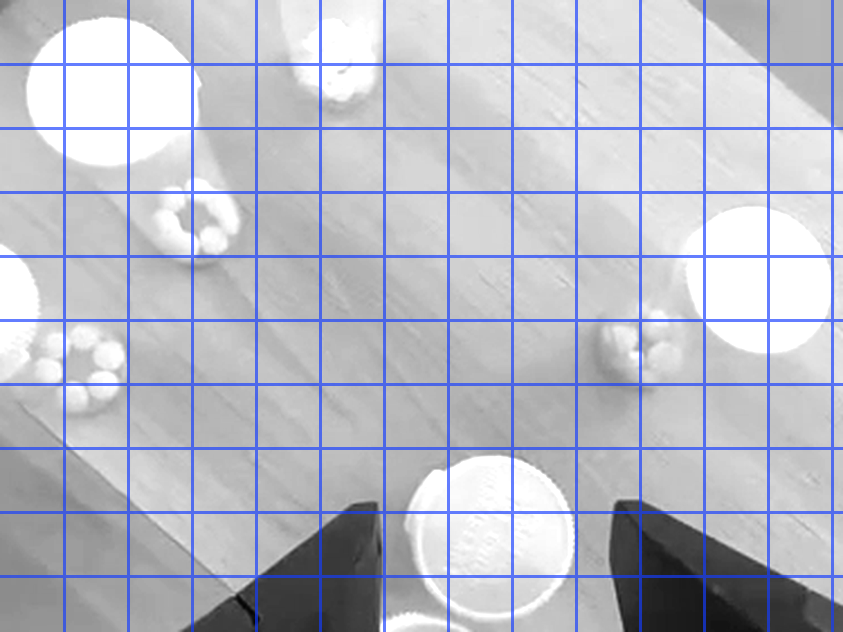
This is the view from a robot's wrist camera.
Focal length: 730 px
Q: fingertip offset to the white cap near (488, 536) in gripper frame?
Left by 0.3 cm; down by 0.4 cm; forward by 0.5 cm

